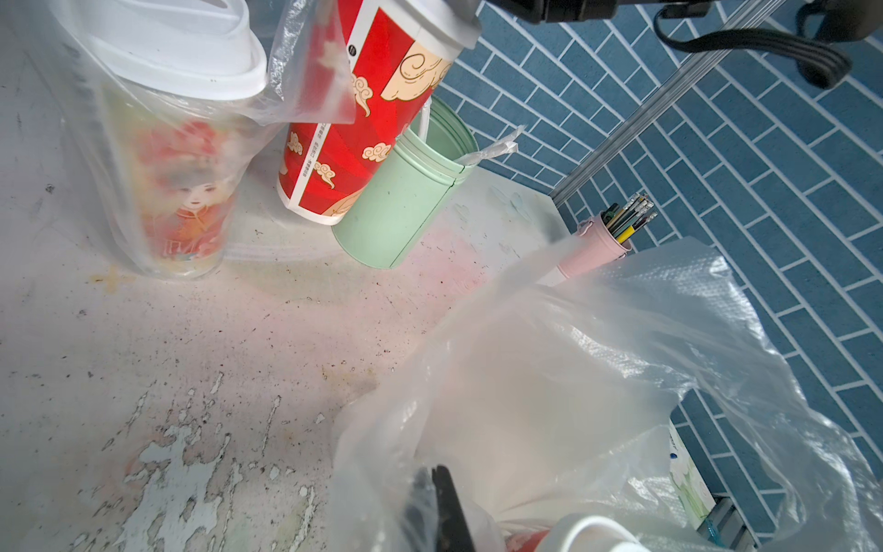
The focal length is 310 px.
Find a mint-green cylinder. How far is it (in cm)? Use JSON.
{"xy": [418, 177], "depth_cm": 29.0}
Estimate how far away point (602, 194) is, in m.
0.807
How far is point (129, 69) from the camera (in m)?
0.125
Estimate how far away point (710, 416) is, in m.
0.626
